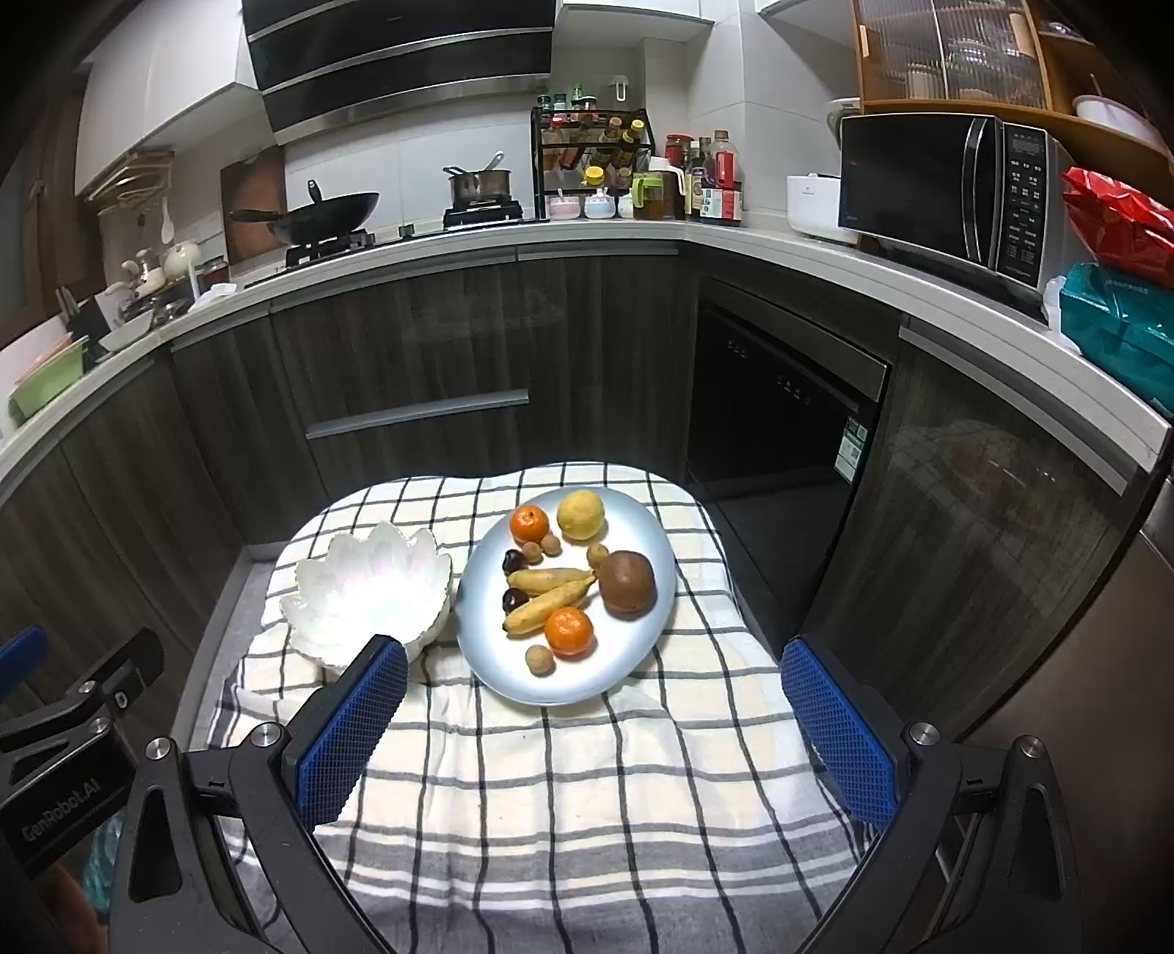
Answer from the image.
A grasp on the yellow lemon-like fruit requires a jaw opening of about 2.2 inches.
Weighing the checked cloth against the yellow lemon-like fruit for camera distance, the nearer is the checked cloth.
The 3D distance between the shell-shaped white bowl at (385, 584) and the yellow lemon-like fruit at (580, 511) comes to 9.8 inches.
